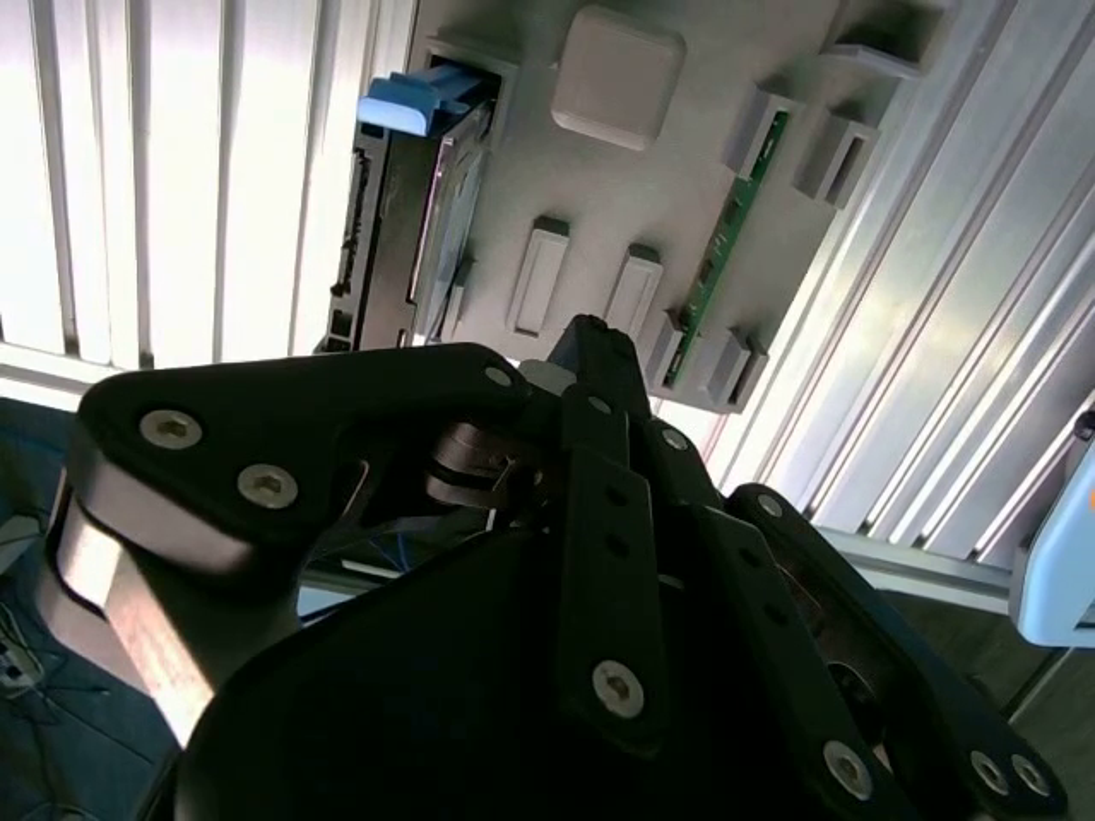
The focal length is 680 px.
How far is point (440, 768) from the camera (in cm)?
6.0
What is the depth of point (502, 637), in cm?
7.6
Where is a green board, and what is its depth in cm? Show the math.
Pixel: (739, 200)
Edges: (665, 374), (778, 111)
Size in the image = sqrt((778 - 665)**2 + (374 - 111)**2) = 286 px
Actual size ~ 12.6 cm
Distance = focal length * actual size / size in the image = 680 * 12.6 / 286 = 30.0 cm
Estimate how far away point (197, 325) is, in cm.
36.0
